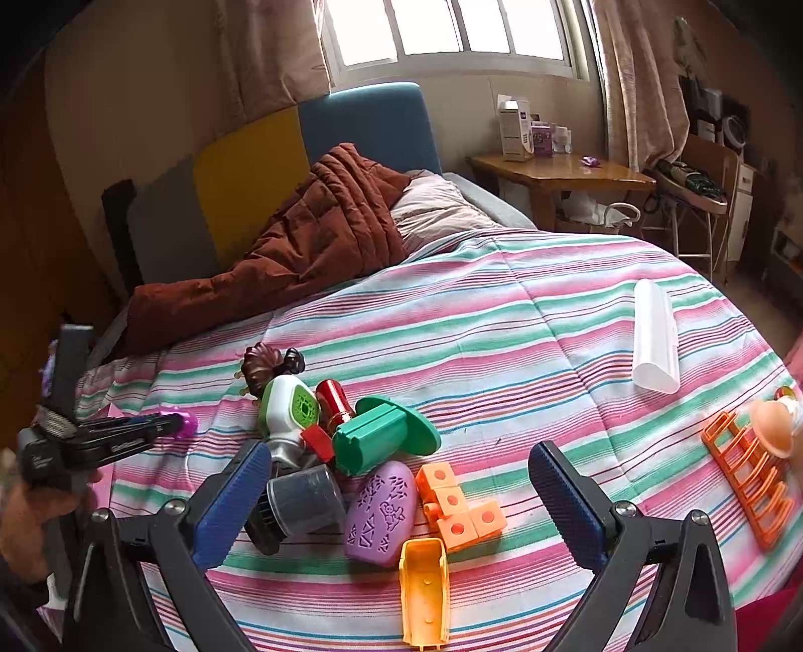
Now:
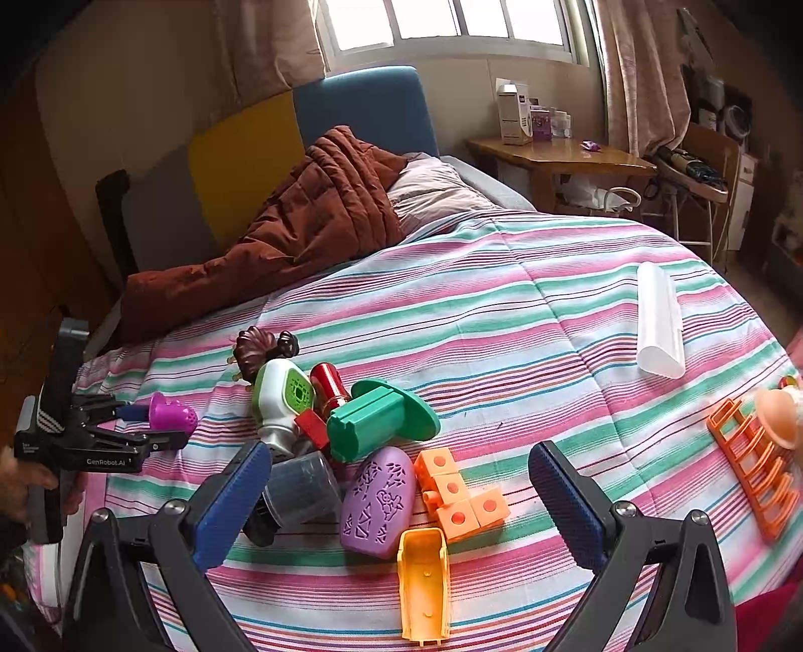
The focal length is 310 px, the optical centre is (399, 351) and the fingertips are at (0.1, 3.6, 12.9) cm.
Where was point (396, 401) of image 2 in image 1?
[399, 417]
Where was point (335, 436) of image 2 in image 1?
[340, 450]
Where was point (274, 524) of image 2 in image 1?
[281, 533]
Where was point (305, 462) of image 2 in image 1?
[311, 475]
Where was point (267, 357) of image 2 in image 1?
[274, 373]
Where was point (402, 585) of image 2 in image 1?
[403, 592]
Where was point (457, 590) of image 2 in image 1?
[456, 597]
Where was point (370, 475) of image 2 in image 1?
[373, 488]
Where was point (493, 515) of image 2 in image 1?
[491, 526]
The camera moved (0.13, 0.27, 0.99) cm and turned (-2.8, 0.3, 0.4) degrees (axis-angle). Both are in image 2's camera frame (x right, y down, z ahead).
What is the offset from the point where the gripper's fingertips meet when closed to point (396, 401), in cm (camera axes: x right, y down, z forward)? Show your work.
Same point in image 1: (399, 417)
Lens distortion: small
Without the rotation = (399, 417) rotated by (2.8, -0.3, -0.4) degrees = (398, 401)
Disparity in x = 398 - 396 = 2 px, too small to triangulate
Estimated depth ≈ 20.6 cm
Right of the camera = (x - centre x) * depth / focal length = (396 - 399) * 20.6 / 310 = -0.2 cm
Down from the camera = (y - centre y) * depth / focal length = (401 - 351) * 20.6 / 310 = 3.3 cm
From the fingertips = (right, down, depth) - fingertips = (-0.2, 3.3, 20.6) - (0.1, 3.6, 12.9) = (-0.3, -0.3, 7.7) cm
Between the fingers? no
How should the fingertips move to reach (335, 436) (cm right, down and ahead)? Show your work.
Same point in image 1: (340, 450)
Lens distortion: small
Without the rotation = (340, 450) rotated by (2.8, -0.3, -0.4) degrees = (340, 434)
Disparity in x = 340 - 335 = 5 px, too small to triangulate
Estimated depth ≈ 18.4 cm
Right of the camera ≈ -4.0 cm
Down from the camera ≈ 5.3 cm
From the fingertips = (right, down, depth) - fingertips = (-4.0, 5.3, 18.4) - (0.1, 3.6, 12.9) = (-4.1, 1.7, 5.5) cm
Between the fingers? no
